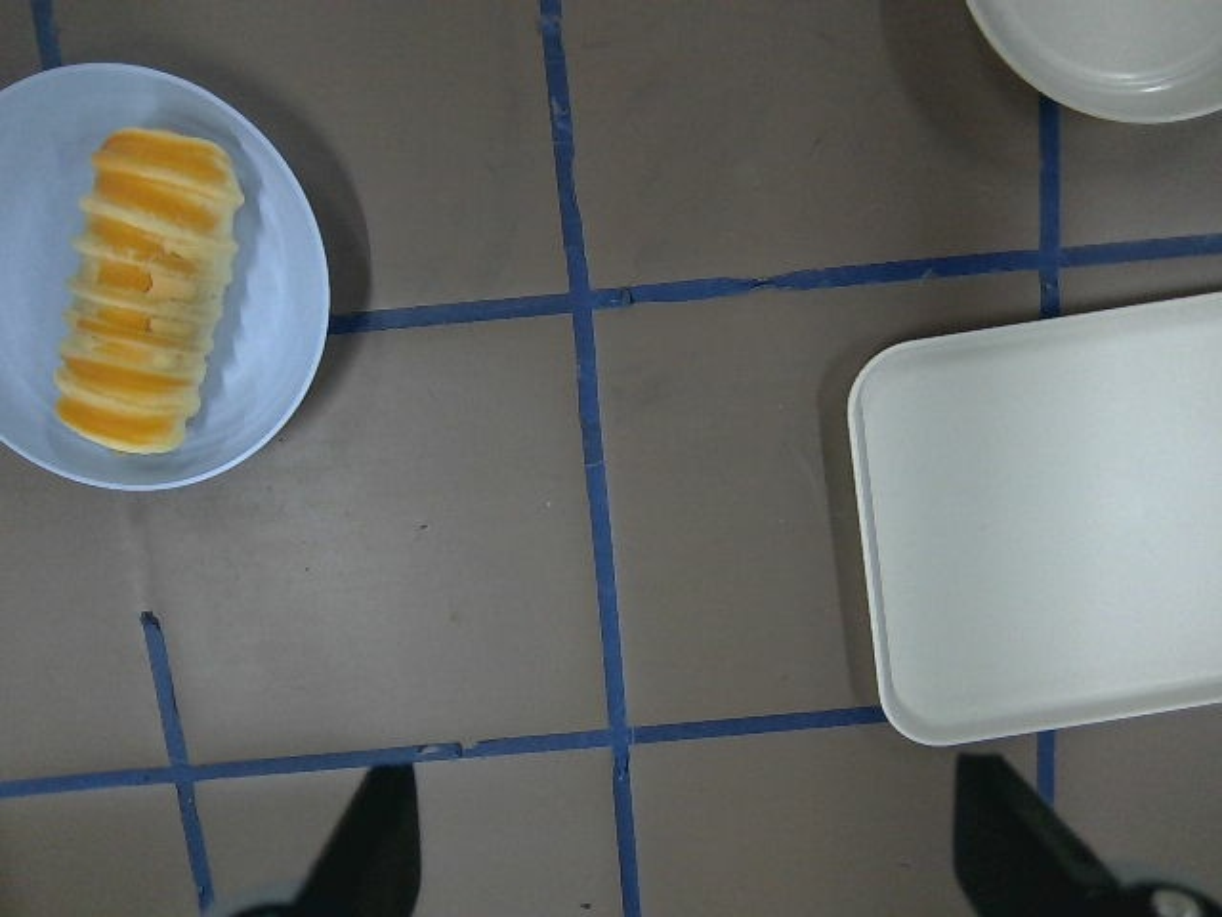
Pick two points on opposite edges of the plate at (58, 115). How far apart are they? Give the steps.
Real span ≈ 19.5 cm
Endpoints: (164, 73), (164, 488)
Span in the image = 488 - 73 = 415 px
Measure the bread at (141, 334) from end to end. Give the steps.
Real span ≈ 14.8 cm
Endpoints: (124, 452), (172, 132)
Span in the image = √((172 - 124)² + (452 - 132)²) = 324 px
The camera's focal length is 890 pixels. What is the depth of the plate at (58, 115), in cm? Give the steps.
Distance from the camera = focal length × real span / span in the image = 890 × 19.5 / 415 = 41.8 cm
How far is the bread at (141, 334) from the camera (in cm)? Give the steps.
Distance from the camera = focal length × real span / span in the image = 890 × 14.8 / 324 = 40.7 cm
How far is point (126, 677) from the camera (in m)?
0.47
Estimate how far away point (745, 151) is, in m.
0.43
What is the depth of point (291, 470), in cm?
45.7
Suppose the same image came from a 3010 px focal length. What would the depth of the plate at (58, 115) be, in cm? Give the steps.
Distance from the camera = focal length × real span / span in the image = 3010 × 19.5 / 415 = 141.4 cm
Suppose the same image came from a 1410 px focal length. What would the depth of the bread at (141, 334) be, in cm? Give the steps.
Distance from the camera = focal length × real span / span in the image = 1410 × 14.8 / 324 = 64.4 cm
